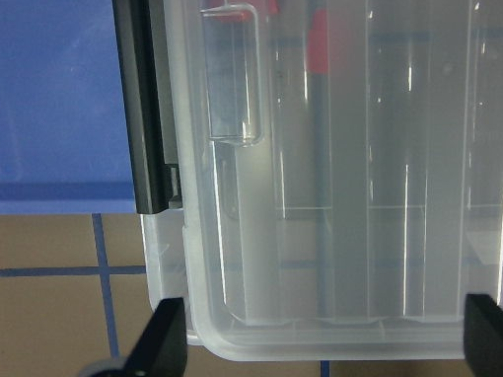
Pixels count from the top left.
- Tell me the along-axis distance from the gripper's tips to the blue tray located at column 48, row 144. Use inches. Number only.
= 12
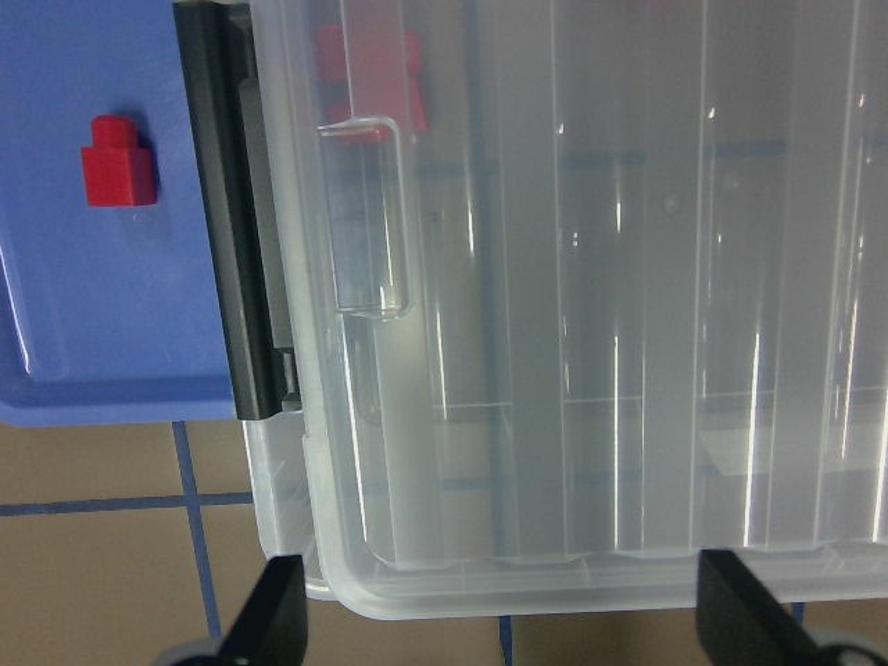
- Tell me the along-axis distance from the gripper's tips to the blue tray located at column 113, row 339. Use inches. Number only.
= 12
